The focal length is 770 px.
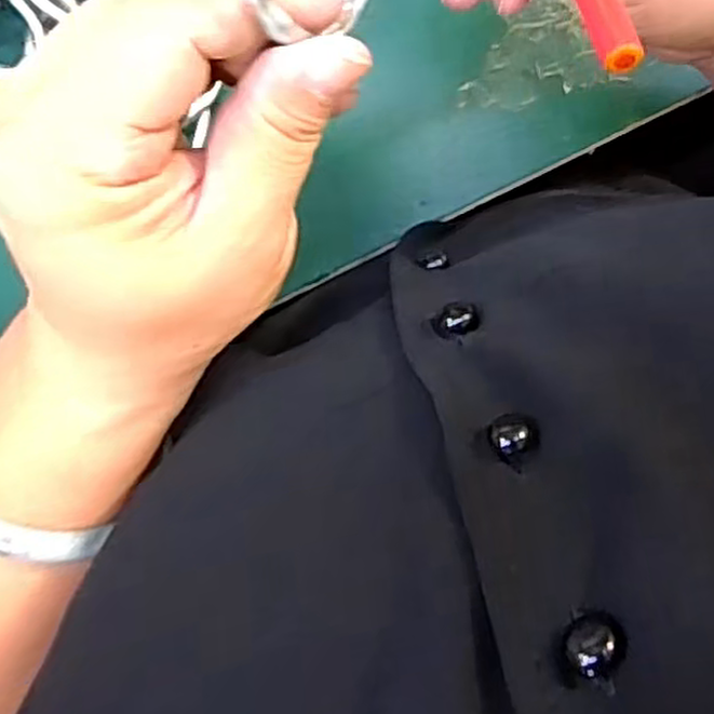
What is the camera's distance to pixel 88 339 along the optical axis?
19.9 cm

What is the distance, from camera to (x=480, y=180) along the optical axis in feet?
1.023

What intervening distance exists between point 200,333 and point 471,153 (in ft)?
0.518

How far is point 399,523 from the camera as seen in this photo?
0.558ft

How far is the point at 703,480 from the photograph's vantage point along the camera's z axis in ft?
0.484

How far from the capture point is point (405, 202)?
31.8cm

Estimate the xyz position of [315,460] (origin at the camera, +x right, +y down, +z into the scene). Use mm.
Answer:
(-7, 23, 198)

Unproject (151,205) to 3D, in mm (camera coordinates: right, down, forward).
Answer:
(-40, -33, 174)

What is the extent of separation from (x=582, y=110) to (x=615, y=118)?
0.014 metres

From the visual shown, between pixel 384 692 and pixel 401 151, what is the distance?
21.6cm

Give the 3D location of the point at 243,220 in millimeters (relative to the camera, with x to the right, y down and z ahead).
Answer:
(-23, -32, 180)

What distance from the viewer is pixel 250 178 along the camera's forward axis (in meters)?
0.176

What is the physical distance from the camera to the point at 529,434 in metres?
0.170

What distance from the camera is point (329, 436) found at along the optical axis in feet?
0.654

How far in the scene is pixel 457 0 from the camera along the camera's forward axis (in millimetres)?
206
